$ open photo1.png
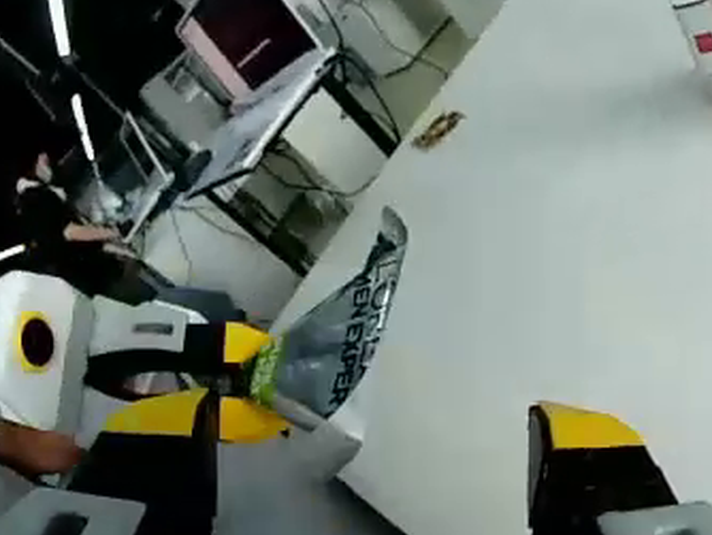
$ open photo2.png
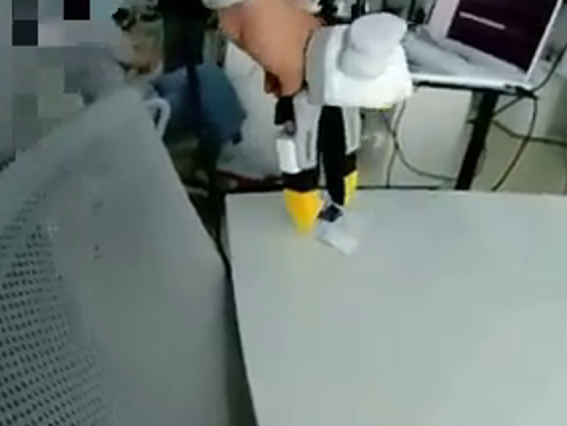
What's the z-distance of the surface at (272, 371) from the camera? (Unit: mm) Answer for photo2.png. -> About 261 millimetres from the camera.
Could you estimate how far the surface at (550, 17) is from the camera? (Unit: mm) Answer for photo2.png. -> The camera is 515 millimetres from the surface at (550, 17).
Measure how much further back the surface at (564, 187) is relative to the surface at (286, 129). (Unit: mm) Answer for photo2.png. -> 2014 millimetres behind.
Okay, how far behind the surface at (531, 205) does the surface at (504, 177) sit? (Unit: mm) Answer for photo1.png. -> Something like 49 millimetres.
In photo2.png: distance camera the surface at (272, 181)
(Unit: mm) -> The depth is 1745 millimetres.
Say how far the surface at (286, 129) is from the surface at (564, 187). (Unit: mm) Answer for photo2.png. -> Approximately 2723 millimetres.
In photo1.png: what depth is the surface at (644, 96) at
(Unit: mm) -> The surface at (644, 96) sits about 285 millimetres away.
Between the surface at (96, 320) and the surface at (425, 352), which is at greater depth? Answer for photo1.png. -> The surface at (425, 352) sits farther back.
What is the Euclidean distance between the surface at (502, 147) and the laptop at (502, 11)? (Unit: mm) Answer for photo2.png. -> My estimate is 2601 millimetres.
